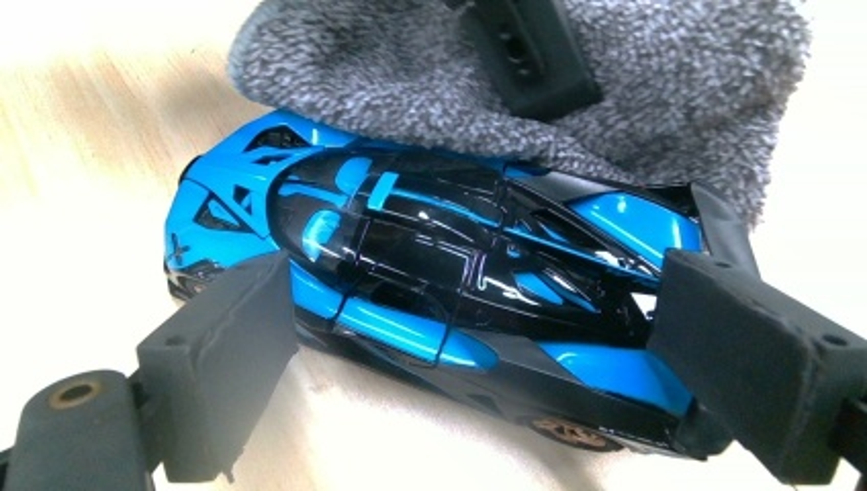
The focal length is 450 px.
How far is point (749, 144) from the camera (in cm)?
11.3
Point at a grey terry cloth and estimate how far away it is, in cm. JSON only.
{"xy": [369, 64], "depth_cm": 13.0}
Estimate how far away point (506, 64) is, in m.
0.117
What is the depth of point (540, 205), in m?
0.110
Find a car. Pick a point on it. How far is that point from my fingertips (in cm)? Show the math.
Where the fingertips would meet: at (467, 271), depth ≈ 11.2 cm
Car: at (477, 262), depth ≈ 9.7 cm
Forward = object depth - fingertip depth = 9.7 - 11.2 = -1.5 cm
Right of the fingertips ≈ 0.1 cm
Down from the fingertips ≈ -0.3 cm
Distance = √(forward² + right² + down²) = √((-1.5)² + 0.1² + (-0.3)²) = 1.5 cm
